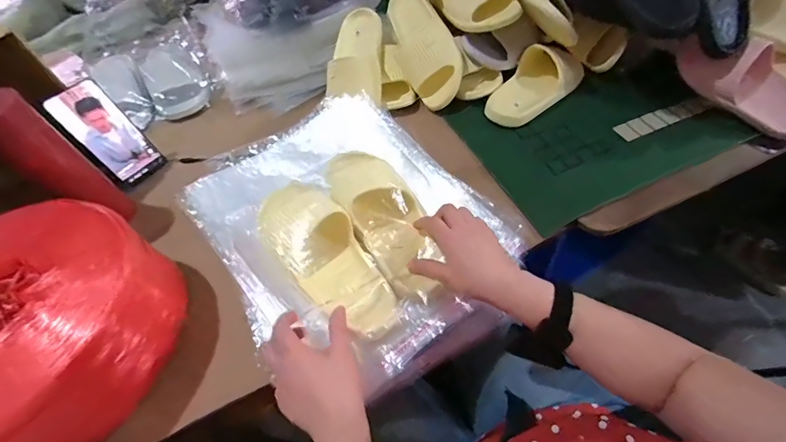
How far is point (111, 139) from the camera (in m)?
0.618
